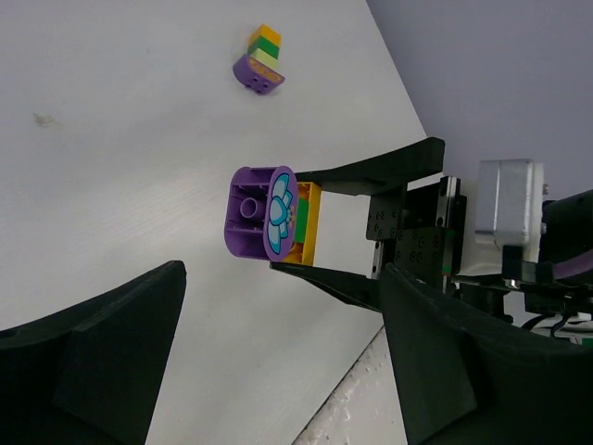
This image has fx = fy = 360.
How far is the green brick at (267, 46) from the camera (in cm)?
49.3
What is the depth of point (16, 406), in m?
0.061
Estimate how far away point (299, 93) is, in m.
0.539
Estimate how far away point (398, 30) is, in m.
0.725
